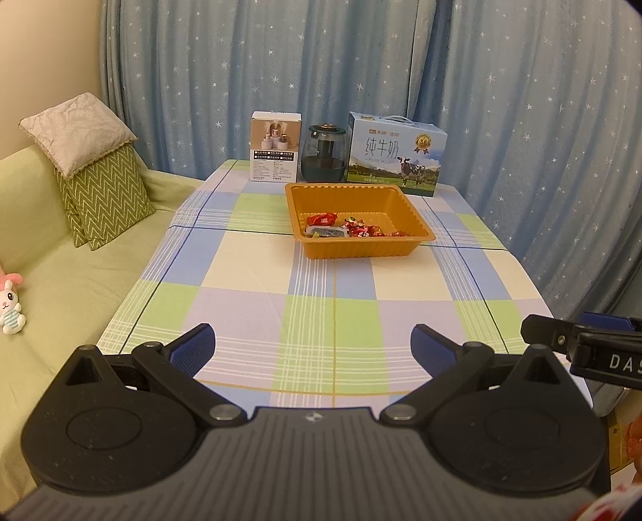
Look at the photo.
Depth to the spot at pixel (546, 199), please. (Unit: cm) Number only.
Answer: 91.2
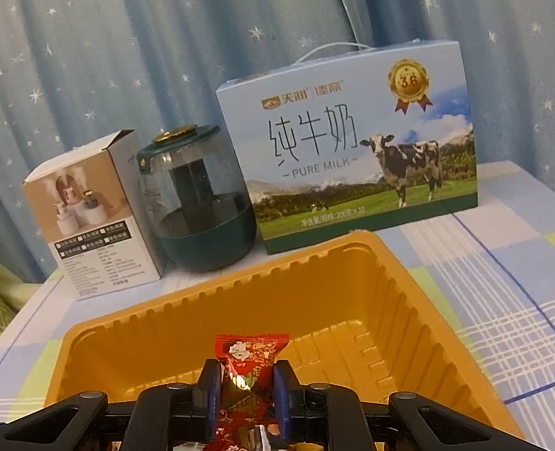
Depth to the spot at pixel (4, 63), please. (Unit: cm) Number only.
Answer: 75.0
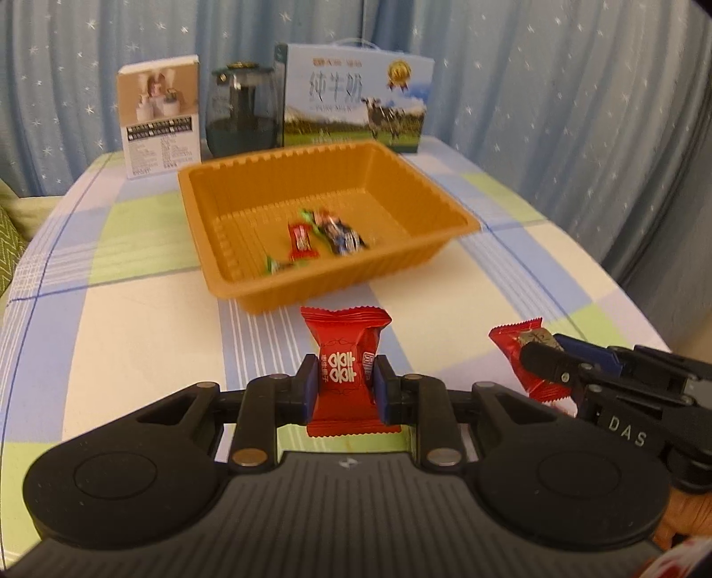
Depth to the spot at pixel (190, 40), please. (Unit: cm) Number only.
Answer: 57.6
